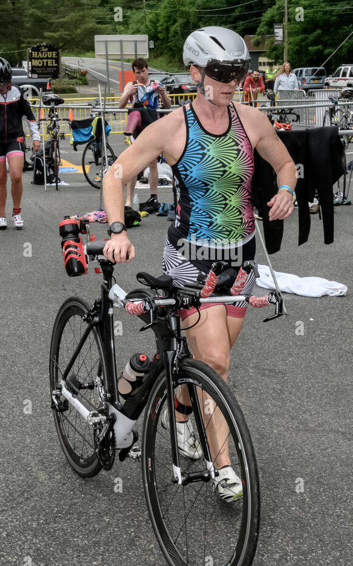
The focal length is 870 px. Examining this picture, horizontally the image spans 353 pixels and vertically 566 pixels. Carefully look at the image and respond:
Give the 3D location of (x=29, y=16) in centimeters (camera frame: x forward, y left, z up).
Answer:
(7454, 1252, 2284)

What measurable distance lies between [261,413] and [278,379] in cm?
62

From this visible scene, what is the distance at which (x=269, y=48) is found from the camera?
6711 centimetres

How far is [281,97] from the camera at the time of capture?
83.0 ft

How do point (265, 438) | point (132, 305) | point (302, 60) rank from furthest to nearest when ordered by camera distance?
point (302, 60), point (265, 438), point (132, 305)

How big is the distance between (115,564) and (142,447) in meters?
0.49

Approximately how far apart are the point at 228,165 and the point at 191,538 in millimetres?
1621

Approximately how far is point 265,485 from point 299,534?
0.50 m

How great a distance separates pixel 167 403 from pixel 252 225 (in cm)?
112

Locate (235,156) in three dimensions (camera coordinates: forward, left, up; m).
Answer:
(3.91, -0.27, 0.57)

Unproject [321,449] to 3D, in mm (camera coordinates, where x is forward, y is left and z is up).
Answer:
(4627, -776, -894)

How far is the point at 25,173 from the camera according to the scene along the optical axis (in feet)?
58.9

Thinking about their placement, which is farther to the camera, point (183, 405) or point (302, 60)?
point (302, 60)

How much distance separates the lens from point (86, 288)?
8.38 meters

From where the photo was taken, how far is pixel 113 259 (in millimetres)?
3379

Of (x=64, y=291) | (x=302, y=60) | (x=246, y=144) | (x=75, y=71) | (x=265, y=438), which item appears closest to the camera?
(x=246, y=144)

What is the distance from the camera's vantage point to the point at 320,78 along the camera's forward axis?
2034 inches

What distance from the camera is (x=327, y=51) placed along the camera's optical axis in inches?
2346

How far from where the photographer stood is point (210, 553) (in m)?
3.49

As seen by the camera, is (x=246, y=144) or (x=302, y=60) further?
(x=302, y=60)

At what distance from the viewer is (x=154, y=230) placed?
11.3 metres

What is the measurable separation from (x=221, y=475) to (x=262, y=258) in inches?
248

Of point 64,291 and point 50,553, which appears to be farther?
point 64,291
